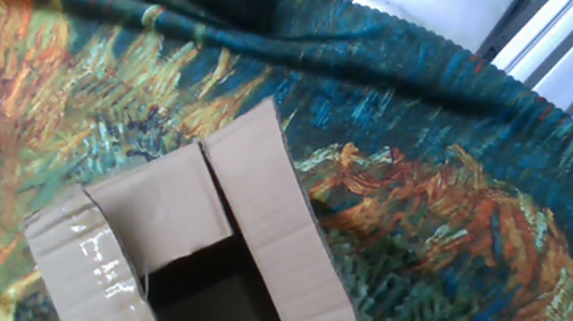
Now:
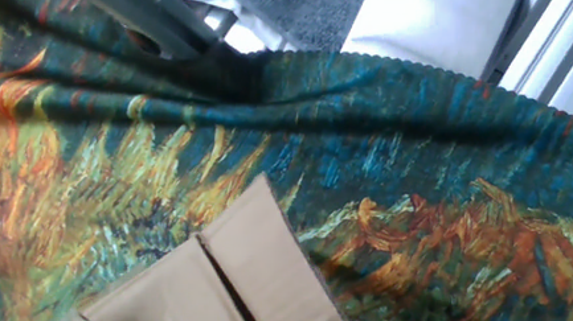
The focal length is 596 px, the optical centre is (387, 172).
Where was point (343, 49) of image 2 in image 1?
[355, 0]
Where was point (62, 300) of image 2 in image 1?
[48, 183]
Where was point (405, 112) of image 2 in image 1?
[401, 71]
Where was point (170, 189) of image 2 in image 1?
[168, 99]
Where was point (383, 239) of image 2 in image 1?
[358, 183]
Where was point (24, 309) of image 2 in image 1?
[10, 185]
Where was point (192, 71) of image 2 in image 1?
out of view
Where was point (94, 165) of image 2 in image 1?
[100, 63]
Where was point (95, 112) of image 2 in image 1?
[111, 13]
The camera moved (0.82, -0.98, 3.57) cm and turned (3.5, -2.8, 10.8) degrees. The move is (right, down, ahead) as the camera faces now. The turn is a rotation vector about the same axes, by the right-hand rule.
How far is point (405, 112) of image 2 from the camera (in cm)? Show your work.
Match in image 1: (401, 71)
Lens distortion: small
Corrected for the turn = (401, 71) rotated by (-3.5, 2.8, -10.8) degrees = (414, 104)
Disparity in x = 414 − 405 = 9 px, too small to triangulate
Depth by eye ≈ 41.6 cm
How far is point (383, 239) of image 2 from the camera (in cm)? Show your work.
Match in image 1: (358, 183)
Lens distortion: small
Corrected for the turn = (358, 183) rotated by (-3.5, 2.8, -10.8) degrees = (393, 222)
Disparity in y = 222 − 239 = -17 px
Pixels from centre = 222 − 172 = 50 px
Depth = (focal length × move down − pixels from centre × move ahead) ÷ disparity = (596 × (-0.98) − 50 × 3.57) ÷ (-17) = (-584.08 − 178.5) ÷ (-17) = -762.58 ÷ (-17) = 44.9 cm
